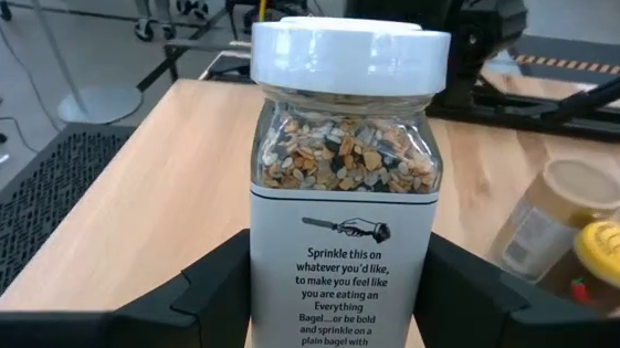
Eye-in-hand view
> How far from the camera would you say the spot at <125, 106> is?
A) 385 mm
B) 3818 mm
C) 1777 mm
D) 827 mm
C) 1777 mm
> What's the distance to the spot at <441, 287> from the camera position?
A) 334 mm
B) 39 mm
C) 163 mm
D) 79 mm
D) 79 mm
> How big is the depth gap between the spot at <213, 11> and the spot at <601, 301>?
A) 2513 mm
B) 4300 mm
A) 2513 mm
> the camera and the spot at <496, 34> less than 200 mm apart?
A) Yes
B) No
B) No
> Find the distance between the spot at <277, 103> and the camera.
A) 260 mm
B) 172 mm
C) 114 mm
D) 76 mm
D) 76 mm
> Can you measure the spot at <213, 11> to the spot at <496, 34>?
A) 2745 mm
B) 844 mm
C) 1522 mm
A) 2745 mm
> Compute the depth of the spot at <264, 217> in camera coordinates.
A) 39 mm
B) 77 mm
C) 151 mm
B) 77 mm
